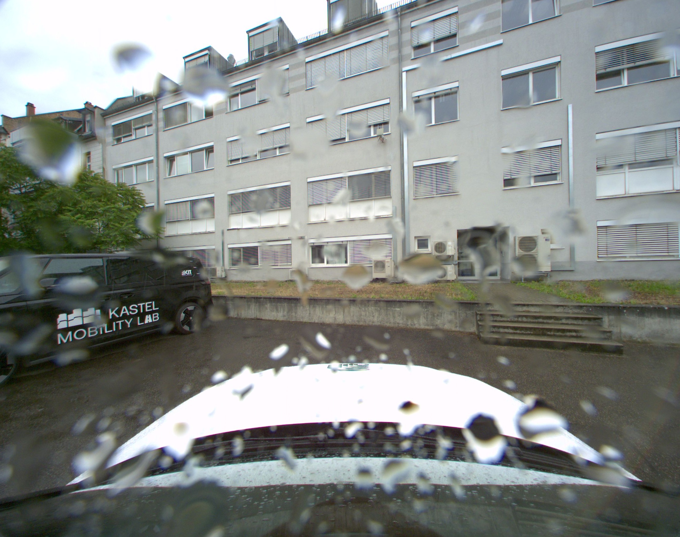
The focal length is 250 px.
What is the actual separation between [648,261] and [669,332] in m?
6.34

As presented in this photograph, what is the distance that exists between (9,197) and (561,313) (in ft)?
67.6

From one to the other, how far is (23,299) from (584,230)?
1455 centimetres

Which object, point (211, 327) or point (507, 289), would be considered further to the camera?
point (507, 289)

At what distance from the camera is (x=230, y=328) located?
6.92m

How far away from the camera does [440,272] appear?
34.3ft

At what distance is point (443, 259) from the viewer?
10.8 m

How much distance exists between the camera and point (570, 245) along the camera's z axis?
30.6 ft

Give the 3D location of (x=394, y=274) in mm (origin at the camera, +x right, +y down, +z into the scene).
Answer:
(2233, 324, 11509)

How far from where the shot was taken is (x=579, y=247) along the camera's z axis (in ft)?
30.4

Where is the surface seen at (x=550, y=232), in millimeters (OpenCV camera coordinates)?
(7803, -1285, 9633)

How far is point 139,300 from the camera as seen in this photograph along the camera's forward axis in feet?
16.9

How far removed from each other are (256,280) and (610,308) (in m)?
13.6

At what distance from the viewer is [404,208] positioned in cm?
1133

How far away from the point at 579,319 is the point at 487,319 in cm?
150

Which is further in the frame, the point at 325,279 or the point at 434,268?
the point at 325,279

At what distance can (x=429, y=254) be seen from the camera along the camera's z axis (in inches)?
433

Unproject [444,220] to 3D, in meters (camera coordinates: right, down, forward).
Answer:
(4.22, -1.96, 10.83)

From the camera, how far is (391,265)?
11.2 metres

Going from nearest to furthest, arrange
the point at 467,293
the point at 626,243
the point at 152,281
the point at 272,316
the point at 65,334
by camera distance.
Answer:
the point at 65,334
the point at 152,281
the point at 467,293
the point at 272,316
the point at 626,243

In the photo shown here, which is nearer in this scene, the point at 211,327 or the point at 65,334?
the point at 65,334

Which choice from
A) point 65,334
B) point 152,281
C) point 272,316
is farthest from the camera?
point 272,316

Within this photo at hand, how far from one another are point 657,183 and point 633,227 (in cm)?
162
